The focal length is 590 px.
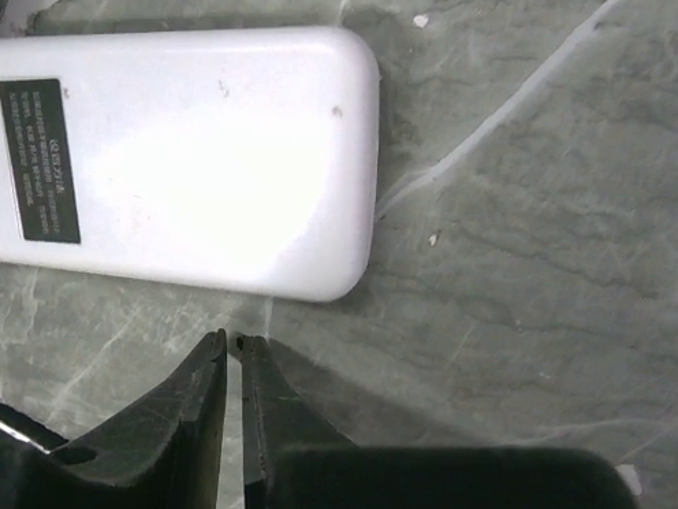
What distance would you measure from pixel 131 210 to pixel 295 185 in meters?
0.038

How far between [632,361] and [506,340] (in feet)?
0.081

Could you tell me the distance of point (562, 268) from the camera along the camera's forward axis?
0.128m

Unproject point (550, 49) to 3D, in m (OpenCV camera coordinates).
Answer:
(0.038, -0.038, 0.117)

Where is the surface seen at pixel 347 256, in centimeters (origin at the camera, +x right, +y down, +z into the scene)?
(0.1, 0.0, 11.9)

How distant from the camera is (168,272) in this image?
13.0 cm

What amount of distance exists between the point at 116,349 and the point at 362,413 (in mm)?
71

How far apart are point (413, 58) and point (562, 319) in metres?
0.062

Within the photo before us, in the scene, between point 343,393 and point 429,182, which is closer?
point 429,182

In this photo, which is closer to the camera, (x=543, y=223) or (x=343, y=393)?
(x=543, y=223)

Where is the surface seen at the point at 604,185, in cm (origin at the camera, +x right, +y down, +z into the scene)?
(5.0, -1.3, 12.2)

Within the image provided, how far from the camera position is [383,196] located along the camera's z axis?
0.132 m

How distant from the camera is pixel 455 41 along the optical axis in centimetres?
11.9

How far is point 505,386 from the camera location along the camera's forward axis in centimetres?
13.9

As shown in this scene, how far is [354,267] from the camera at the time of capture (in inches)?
4.76

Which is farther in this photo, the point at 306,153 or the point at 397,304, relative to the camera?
the point at 397,304

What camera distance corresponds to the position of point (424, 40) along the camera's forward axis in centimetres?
12.0

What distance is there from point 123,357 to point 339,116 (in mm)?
97

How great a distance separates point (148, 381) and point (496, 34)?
122mm

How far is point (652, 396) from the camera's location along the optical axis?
0.132 metres

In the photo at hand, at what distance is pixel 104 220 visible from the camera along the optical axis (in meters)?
0.127
